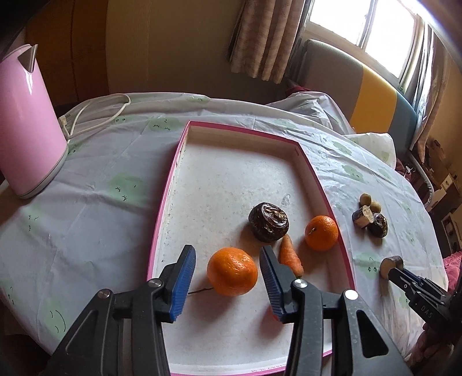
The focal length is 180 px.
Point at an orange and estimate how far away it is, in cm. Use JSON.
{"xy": [231, 270], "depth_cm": 12.0}
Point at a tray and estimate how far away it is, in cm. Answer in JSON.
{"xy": [225, 170], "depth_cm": 23.4}
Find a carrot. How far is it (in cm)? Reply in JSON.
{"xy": [288, 256], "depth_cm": 15.8}
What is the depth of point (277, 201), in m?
0.22
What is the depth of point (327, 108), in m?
0.63
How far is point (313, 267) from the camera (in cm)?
17.0
